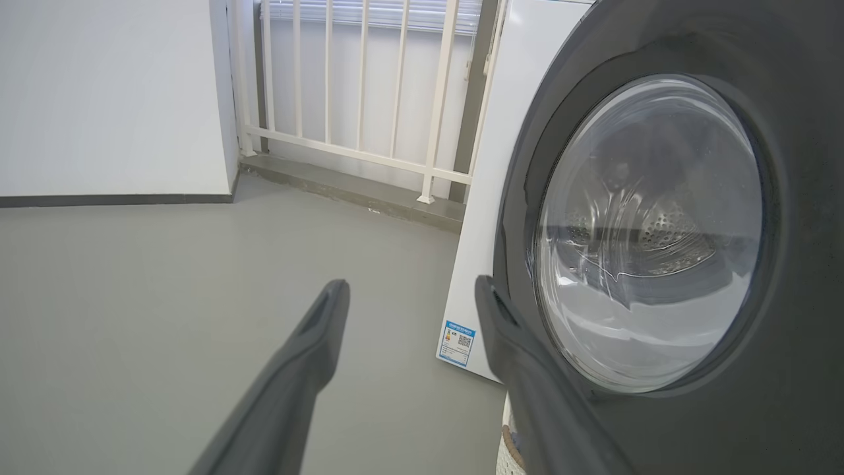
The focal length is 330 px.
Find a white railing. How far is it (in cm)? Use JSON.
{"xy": [395, 98], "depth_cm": 132.3}
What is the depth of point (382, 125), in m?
1.411
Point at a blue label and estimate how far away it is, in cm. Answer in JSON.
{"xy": [456, 342], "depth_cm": 67.0}
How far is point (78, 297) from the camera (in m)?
0.763
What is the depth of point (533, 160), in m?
0.456
